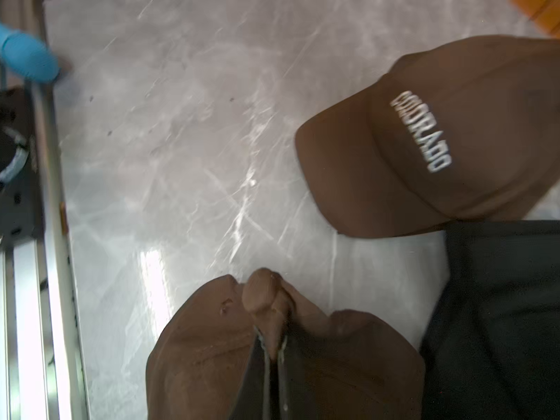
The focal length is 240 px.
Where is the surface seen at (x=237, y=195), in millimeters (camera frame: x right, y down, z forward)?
(-48, -15, 261)

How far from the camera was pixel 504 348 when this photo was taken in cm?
17.8

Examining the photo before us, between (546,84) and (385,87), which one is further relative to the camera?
(385,87)

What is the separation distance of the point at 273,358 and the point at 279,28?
1.324 ft

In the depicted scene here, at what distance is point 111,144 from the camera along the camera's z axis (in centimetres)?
27.5

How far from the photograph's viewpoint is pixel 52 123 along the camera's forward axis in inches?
11.10

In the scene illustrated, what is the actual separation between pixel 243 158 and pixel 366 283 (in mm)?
184

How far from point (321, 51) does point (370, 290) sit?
1.008 ft

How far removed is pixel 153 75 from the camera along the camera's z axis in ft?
1.02

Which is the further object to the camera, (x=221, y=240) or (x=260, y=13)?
(x=260, y=13)

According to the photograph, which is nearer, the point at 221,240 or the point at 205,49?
the point at 221,240

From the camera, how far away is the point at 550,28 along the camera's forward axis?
0.38m

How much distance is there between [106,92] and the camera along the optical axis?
300 millimetres

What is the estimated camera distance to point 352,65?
0.33 meters

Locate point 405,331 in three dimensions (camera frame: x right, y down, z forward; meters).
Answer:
(0.118, 0.106, 0.226)

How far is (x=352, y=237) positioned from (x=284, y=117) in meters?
0.16

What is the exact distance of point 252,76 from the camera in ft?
1.04
